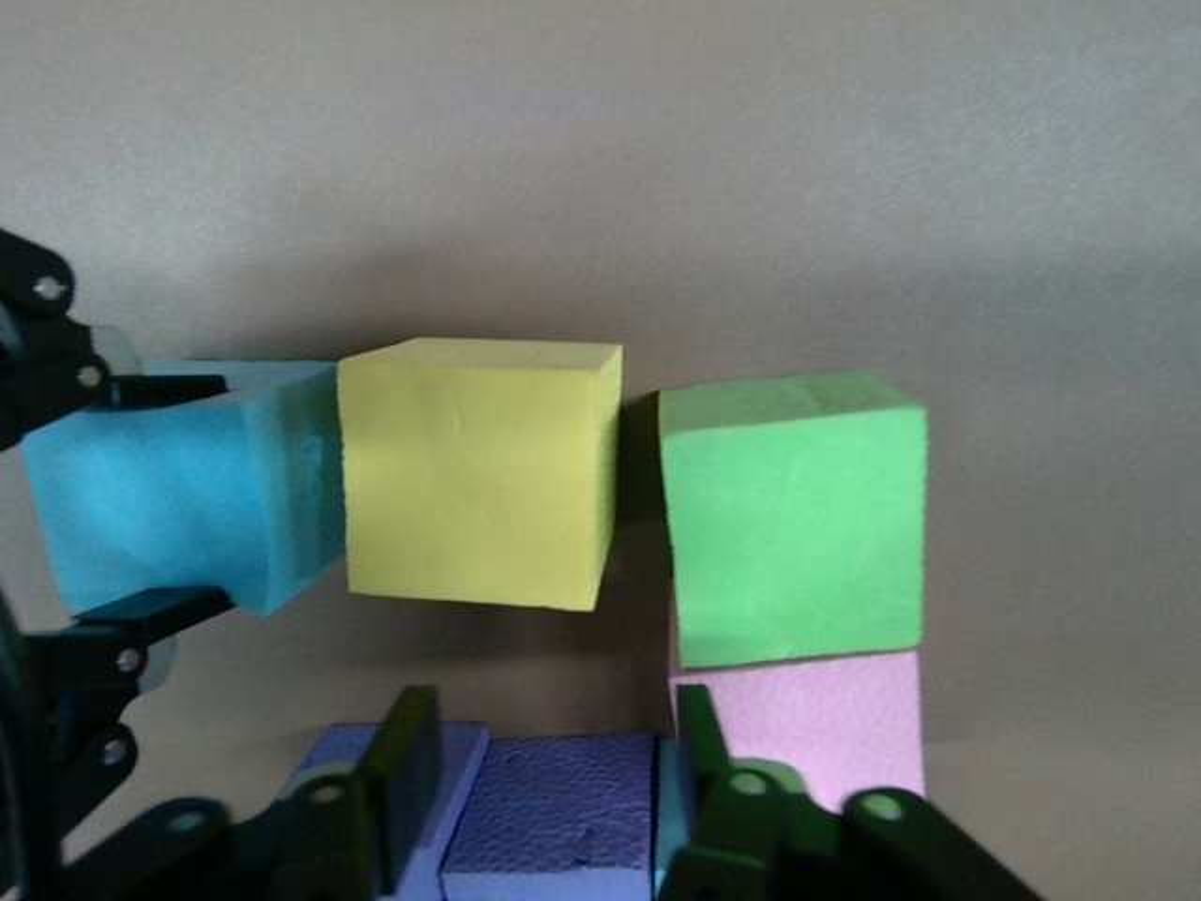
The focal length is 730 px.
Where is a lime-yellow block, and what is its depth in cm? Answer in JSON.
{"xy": [477, 442], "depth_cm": 17.0}
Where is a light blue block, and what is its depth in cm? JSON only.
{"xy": [218, 488], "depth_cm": 18.4}
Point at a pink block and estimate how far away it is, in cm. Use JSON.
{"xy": [836, 717], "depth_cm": 17.7}
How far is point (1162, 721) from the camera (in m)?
0.237
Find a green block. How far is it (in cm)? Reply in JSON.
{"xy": [794, 477], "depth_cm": 16.5}
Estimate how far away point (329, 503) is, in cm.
21.5
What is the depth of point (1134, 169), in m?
0.196
